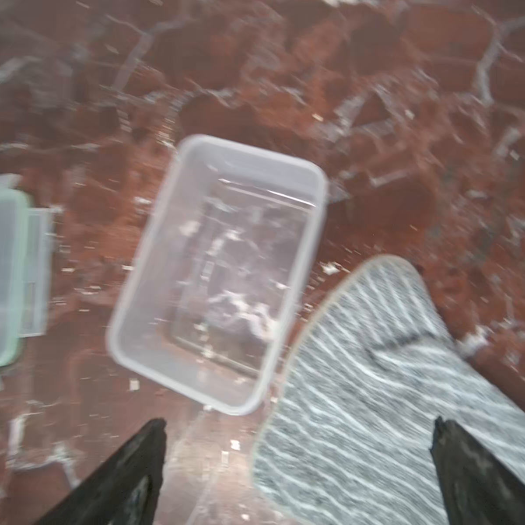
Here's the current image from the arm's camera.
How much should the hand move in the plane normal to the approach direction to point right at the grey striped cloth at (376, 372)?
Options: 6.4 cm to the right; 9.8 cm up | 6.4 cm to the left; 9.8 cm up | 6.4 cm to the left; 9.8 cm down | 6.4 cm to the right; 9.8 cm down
6.4 cm to the right; 9.8 cm down
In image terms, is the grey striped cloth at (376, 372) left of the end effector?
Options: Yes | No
No
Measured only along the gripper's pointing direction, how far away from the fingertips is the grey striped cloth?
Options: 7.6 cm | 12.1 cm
12.1 cm
